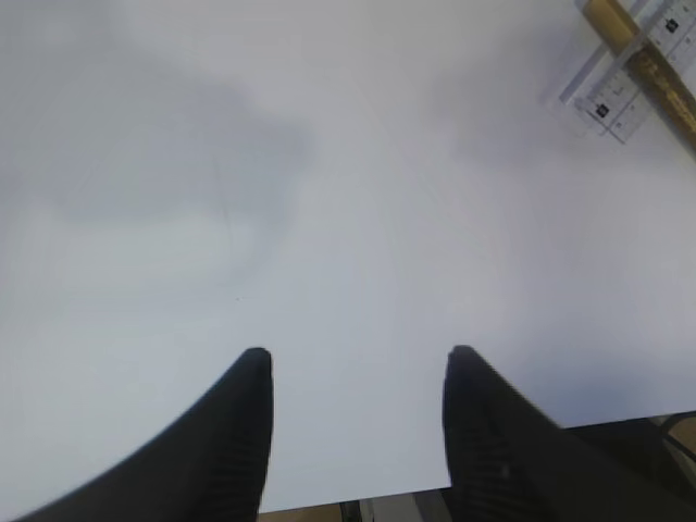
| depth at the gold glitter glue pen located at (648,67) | 24 cm |
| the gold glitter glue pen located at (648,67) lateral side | right |
